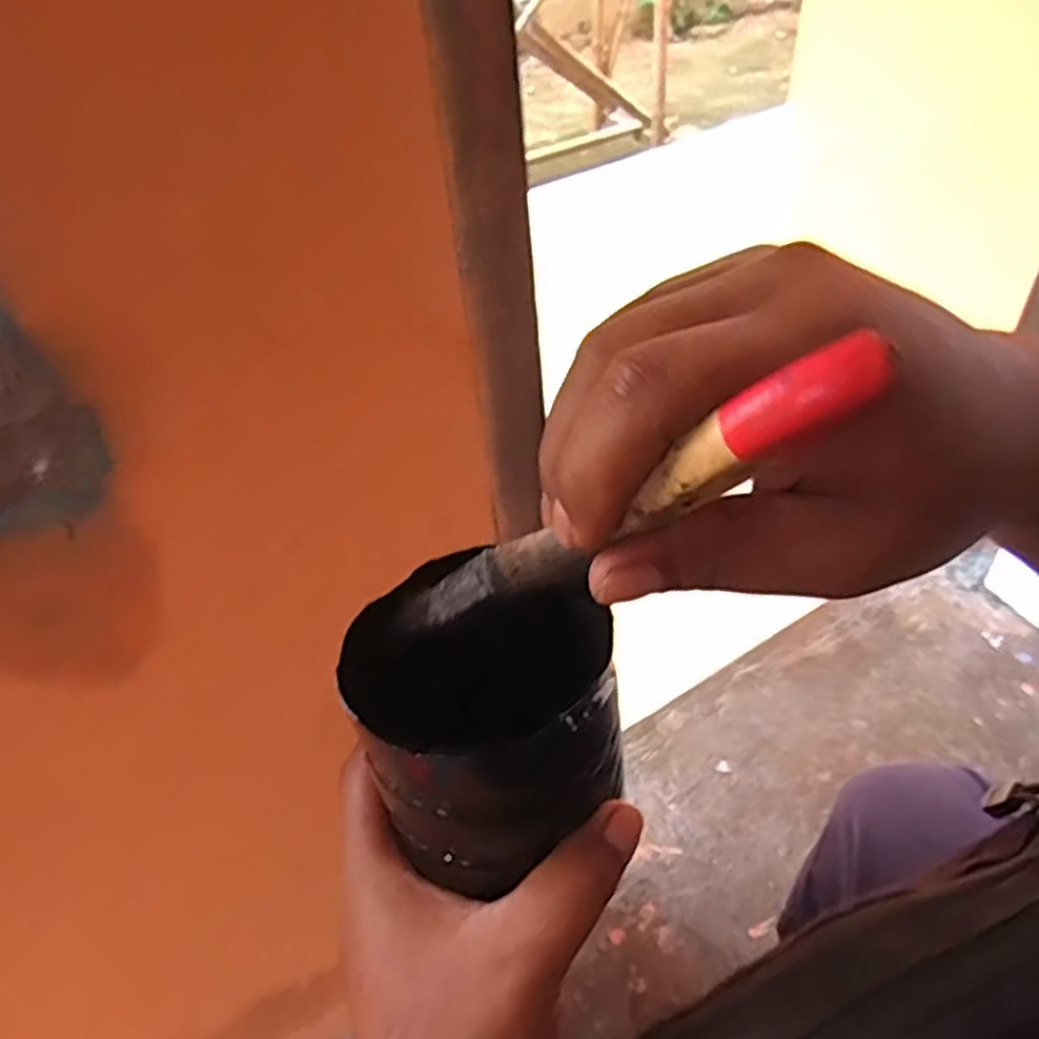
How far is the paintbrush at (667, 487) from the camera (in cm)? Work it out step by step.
Edge pixels: (459, 612), (889, 345)
Physical size parallel to the image plane: about 11.2 cm
Size in pixels = sqrt((889 - 459)^2 + (612 - 345)^2) = 506 px
Focal length: about 790 px
Depth = focal length * physical size / size in pixels = 790 * 11.2 / 506 = 17.5 cm
